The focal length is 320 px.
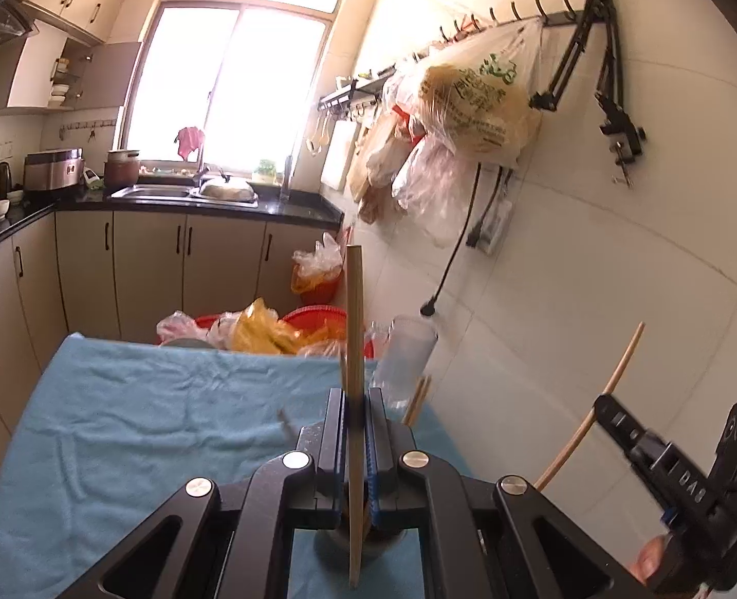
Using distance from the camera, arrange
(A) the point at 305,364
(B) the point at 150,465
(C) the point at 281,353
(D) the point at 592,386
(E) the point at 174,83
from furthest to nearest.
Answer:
(E) the point at 174,83 > (C) the point at 281,353 > (A) the point at 305,364 > (D) the point at 592,386 > (B) the point at 150,465

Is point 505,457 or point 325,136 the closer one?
point 505,457

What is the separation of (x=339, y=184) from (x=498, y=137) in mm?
1095

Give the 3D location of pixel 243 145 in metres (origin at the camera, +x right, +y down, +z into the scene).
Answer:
(-0.736, -0.932, 1.631)

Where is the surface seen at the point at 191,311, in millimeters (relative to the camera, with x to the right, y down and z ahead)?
(-856, 51, 1368)

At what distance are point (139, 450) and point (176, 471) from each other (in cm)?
6.2

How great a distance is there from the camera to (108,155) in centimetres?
112.2

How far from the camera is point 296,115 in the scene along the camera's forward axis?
1.659 meters

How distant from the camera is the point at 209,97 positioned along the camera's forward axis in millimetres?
1413

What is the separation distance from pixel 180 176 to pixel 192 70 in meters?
0.695

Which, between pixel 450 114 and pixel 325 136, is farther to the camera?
pixel 325 136

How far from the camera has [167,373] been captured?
434 mm

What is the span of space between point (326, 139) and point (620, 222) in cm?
160.4

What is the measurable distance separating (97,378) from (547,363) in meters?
0.746

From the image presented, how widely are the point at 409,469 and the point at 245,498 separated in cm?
4.2

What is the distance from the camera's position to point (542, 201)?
496 mm

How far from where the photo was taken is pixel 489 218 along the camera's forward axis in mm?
607

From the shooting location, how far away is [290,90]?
61.89 inches

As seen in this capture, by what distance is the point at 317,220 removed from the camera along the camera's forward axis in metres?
1.406

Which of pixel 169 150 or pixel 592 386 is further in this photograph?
pixel 169 150

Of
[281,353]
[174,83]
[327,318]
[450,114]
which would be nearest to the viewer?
[450,114]

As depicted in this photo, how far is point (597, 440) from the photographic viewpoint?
1.154ft

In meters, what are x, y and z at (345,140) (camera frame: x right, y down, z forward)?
(-0.106, -0.785, 1.421)
